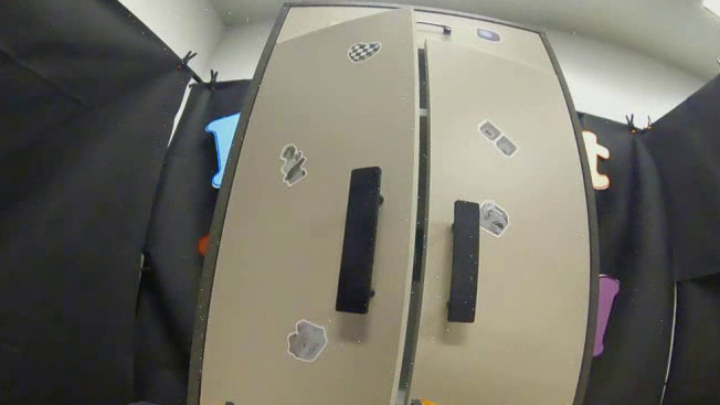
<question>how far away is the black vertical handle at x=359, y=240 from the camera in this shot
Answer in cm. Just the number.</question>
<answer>37.0</answer>
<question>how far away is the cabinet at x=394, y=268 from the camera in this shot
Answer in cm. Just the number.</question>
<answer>35.7</answer>
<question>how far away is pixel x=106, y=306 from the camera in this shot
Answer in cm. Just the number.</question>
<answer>72.9</answer>
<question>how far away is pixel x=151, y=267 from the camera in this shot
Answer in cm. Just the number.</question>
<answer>92.2</answer>
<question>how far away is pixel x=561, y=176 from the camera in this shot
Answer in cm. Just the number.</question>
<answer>43.8</answer>
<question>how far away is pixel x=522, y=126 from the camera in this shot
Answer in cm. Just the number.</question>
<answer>45.8</answer>
